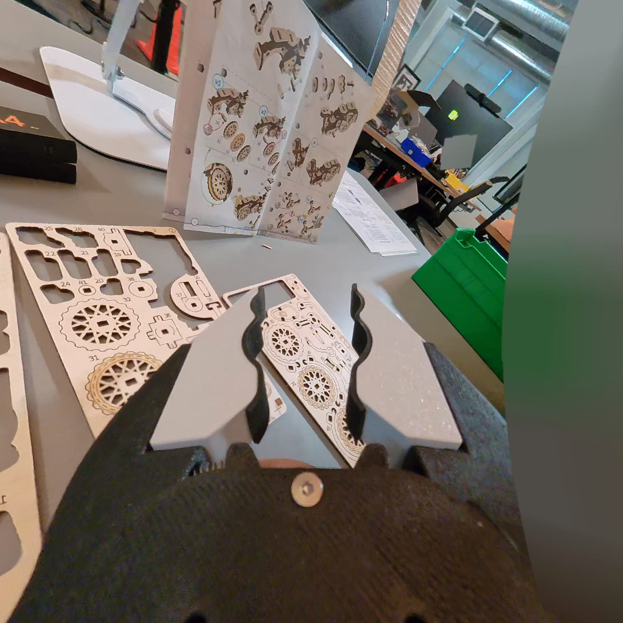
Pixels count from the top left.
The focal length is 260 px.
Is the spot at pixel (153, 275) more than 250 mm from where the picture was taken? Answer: no
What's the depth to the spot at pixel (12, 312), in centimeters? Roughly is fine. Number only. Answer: 12
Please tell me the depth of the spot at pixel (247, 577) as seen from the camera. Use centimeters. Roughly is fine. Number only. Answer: 4
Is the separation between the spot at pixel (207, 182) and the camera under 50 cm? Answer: yes
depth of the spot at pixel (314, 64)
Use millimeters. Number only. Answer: 212
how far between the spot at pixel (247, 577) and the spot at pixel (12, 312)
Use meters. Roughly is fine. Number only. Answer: 0.16
